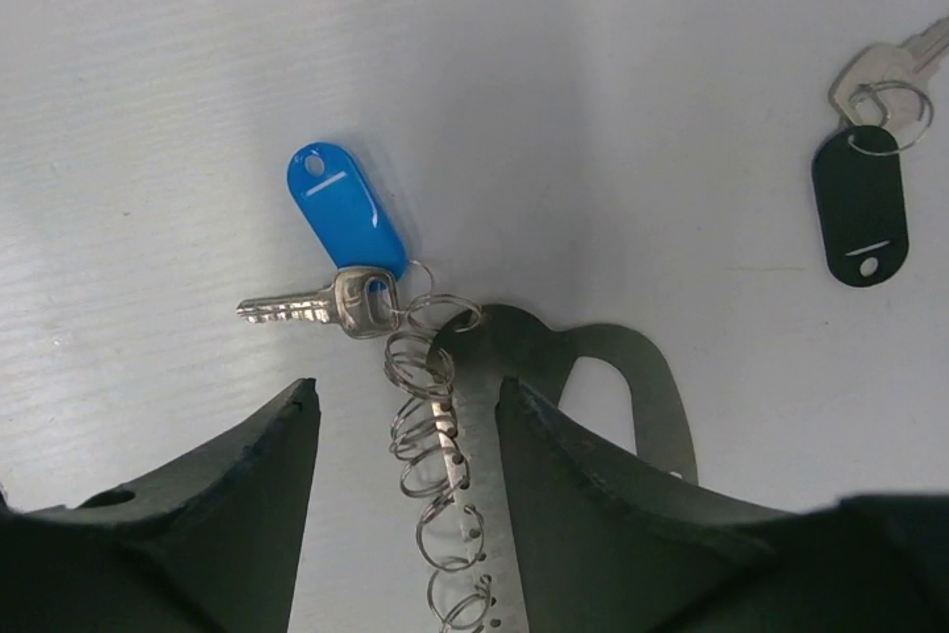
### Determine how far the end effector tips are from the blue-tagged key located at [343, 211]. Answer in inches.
2.2

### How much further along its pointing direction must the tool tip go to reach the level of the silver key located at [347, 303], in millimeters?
38

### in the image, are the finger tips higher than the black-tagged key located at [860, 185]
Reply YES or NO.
NO.

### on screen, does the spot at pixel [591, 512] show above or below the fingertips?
Below.

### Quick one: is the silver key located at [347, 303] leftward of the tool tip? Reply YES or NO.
YES.

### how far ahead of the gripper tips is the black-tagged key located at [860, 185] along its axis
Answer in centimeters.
5.4

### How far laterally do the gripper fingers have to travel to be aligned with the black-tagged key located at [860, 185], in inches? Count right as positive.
5.2

